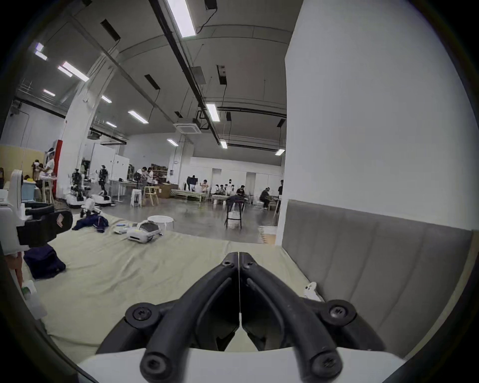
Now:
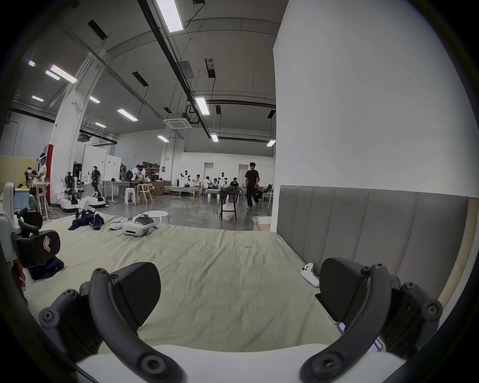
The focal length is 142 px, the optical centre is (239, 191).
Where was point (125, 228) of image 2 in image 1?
[130, 234]
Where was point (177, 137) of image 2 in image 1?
[187, 141]
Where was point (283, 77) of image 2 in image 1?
[295, 87]
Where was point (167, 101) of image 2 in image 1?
[178, 105]
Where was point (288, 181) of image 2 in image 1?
[296, 196]
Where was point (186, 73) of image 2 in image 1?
[198, 79]
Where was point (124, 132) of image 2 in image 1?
[134, 133]
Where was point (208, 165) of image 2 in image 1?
[216, 171]
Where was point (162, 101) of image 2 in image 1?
[173, 105]
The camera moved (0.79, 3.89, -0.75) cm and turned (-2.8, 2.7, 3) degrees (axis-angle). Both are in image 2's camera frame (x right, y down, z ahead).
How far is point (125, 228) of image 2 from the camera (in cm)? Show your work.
Match in image 1: (130, 234)
Lens distortion: too large to triangulate
Estimated depth: about 69.2 cm
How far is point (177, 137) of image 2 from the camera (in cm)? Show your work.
Match in image 1: (187, 141)
Lens distortion: too large to triangulate
Estimated depth: about 782.6 cm
